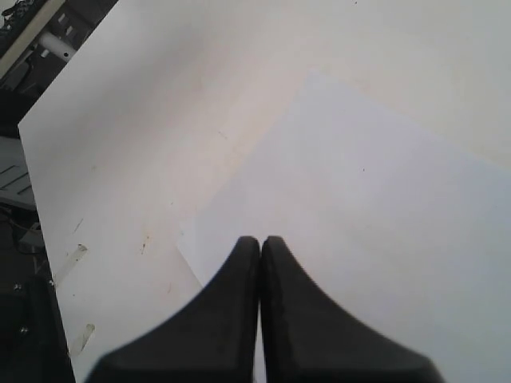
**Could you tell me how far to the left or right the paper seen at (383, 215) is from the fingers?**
About 10.1 cm right.

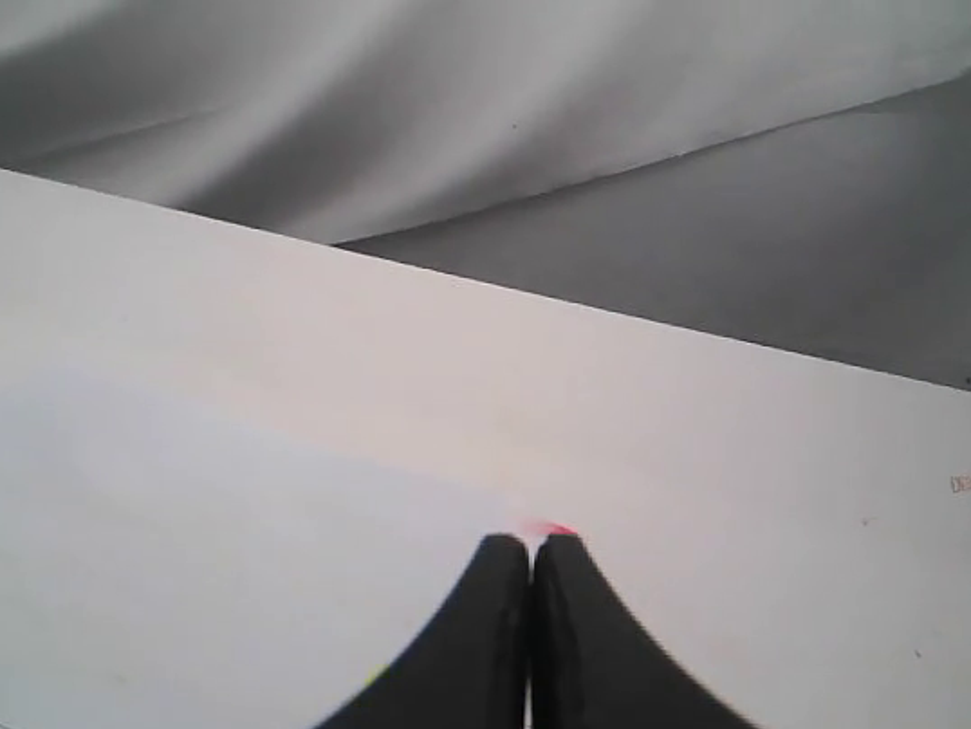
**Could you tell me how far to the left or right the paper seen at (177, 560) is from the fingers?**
About 16.5 cm left.

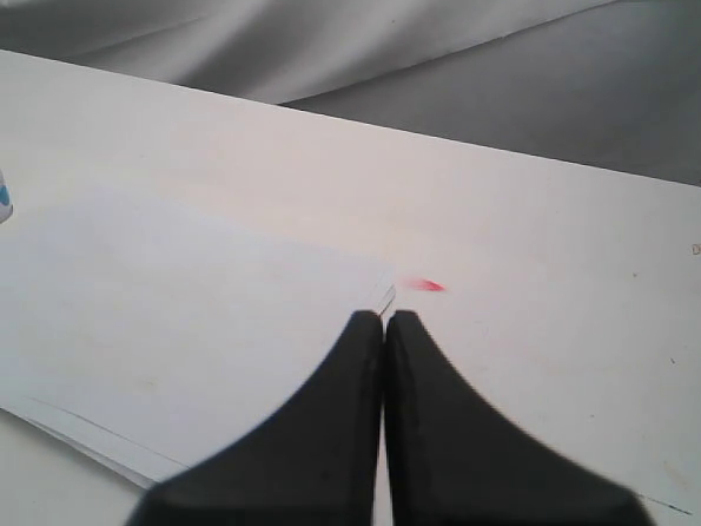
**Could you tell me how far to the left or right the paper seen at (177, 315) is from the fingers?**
About 14.6 cm left.

